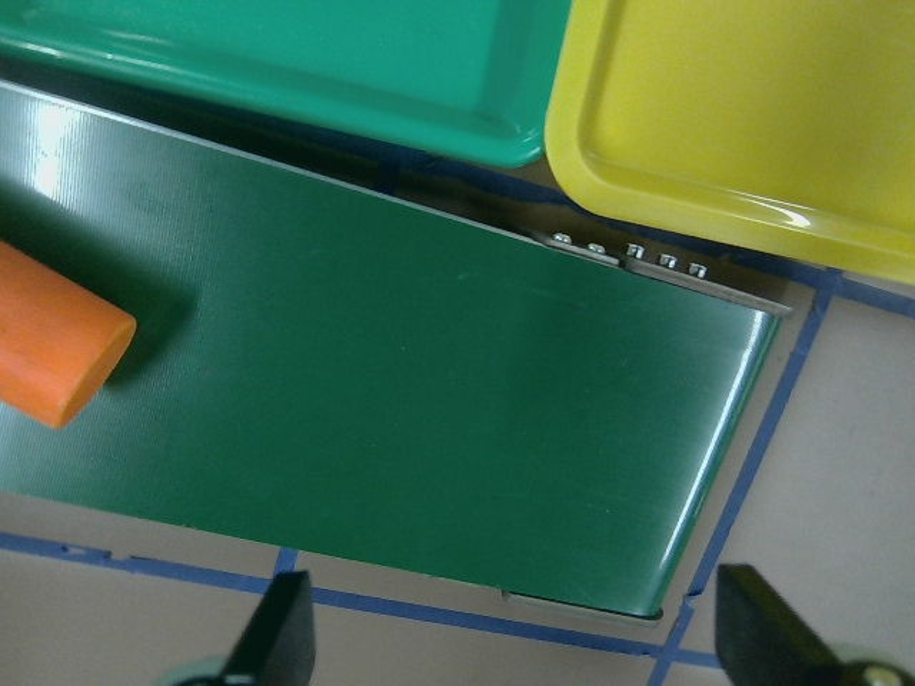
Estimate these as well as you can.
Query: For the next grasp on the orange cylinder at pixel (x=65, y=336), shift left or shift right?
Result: Relative to my fingers, the orange cylinder at pixel (x=65, y=336) is on my left.
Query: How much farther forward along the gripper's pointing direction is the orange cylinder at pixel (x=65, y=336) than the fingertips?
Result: For the fingertips to be even with the orange cylinder at pixel (x=65, y=336), the arm must advance 0.064 m.
